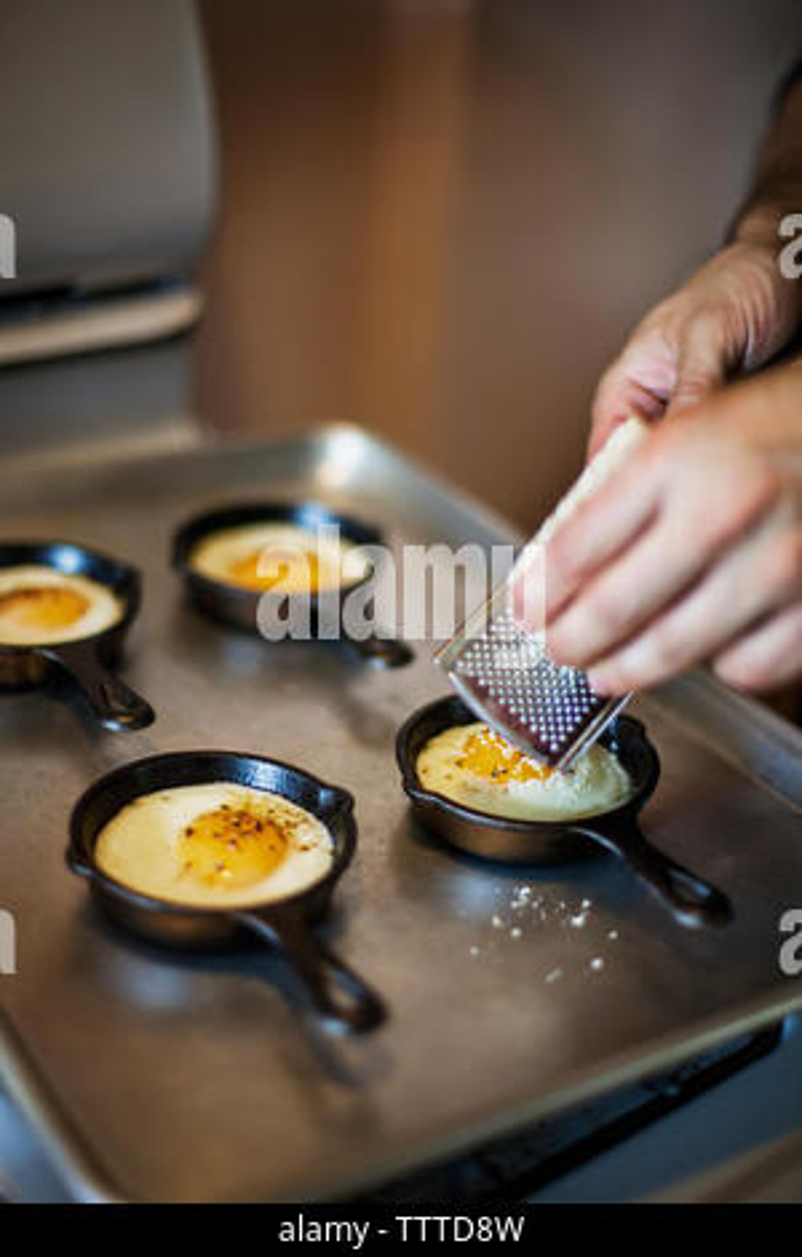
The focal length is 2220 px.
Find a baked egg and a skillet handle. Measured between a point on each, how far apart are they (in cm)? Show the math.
Baked egg: at (215, 846), depth ≈ 77.3 cm
Skillet handle: at (319, 972), depth ≈ 70.7 cm
Offset in the image plane ≈ 5.1 cm
Depth offset = 77.3 − 70.7 = 6.6 cm
Distance = √(offset in the image plane² + depth offset²) = √(5.1² + 6.6²) = 8.3 cm
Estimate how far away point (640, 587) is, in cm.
69.5
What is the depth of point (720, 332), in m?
0.85
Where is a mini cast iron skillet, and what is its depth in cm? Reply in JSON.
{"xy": [570, 833], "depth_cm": 77.8}
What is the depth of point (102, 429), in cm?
115.7
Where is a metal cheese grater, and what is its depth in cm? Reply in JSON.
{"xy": [525, 661], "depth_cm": 81.2}
